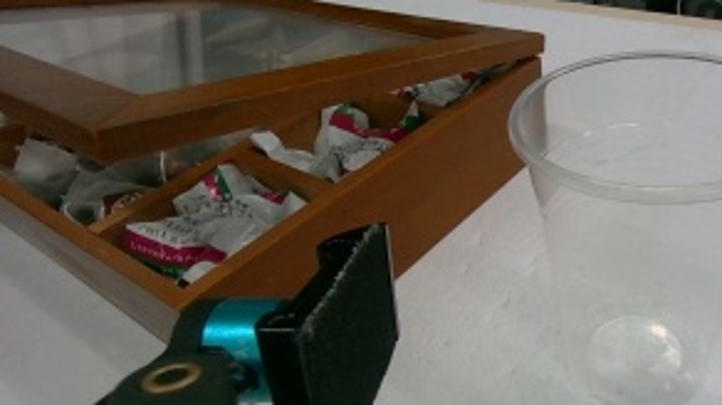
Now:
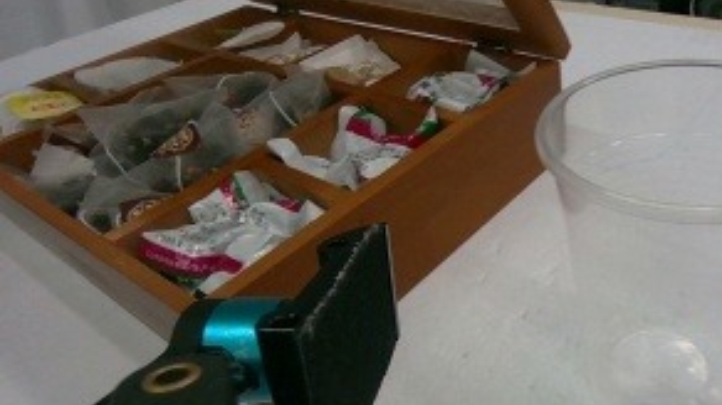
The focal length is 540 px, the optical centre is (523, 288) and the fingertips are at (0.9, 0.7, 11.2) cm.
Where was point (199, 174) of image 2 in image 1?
[182, 167]
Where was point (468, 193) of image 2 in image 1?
[450, 186]
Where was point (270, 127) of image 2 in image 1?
[254, 121]
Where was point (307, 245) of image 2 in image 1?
[292, 237]
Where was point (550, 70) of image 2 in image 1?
[530, 65]
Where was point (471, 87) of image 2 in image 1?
[452, 82]
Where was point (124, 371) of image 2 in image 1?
[110, 363]
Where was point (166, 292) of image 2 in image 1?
[152, 283]
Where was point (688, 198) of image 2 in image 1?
[662, 186]
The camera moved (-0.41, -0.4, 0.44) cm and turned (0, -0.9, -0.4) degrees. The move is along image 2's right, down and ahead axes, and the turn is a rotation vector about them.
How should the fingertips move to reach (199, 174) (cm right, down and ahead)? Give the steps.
Same point in image 1: (182, 167)
Lens distortion: small
Corrected for the turn = (182, 167) rotated by (0, 0.9, 0.4) degrees = (195, 166)
Shift in y = 166 − 174 = -8 px, too small to triangulate
Estimated depth ≈ 22.8 cm
Right of the camera = (x − centre x) × depth ÷ focal length = (199 − 523) × 22.8 ÷ 540 = -13.7 cm
Down from the camera = (y − centre y) × depth ÷ focal length = (174 − 288) × 22.8 ÷ 540 = -4.8 cm
From the fingertips = (right, down, depth) − fingertips = (-13.7, -4.8, 22.8) − (0.9, 0.7, 11.2) = (-14.6, -5.5, 11.6) cm
Between the fingers? no
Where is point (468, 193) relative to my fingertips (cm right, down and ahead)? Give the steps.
Same point in image 1: (450, 186)
Lens distortion: small
Corrected for the turn = (450, 186) rotated by (0, 0.9, 0.4) degrees = (459, 186)
Shift in x = 459 − 468 = -9 px, too small to triangulate
Estimated depth ≈ 23.3 cm
Right of the camera = (x − centre x) × depth ÷ focal length = (468 − 523) × 23.3 ÷ 540 = -2.4 cm
Down from the camera = (y − centre y) × depth ÷ focal length = (193 − 288) × 23.3 ÷ 540 = -4.1 cm
From the fingertips = (right, down, depth) − fingertips = (-2.4, -4.1, 23.3) − (0.9, 0.7, 11.2) = (-3.3, -4.8, 12.1) cm
Between the fingers? no
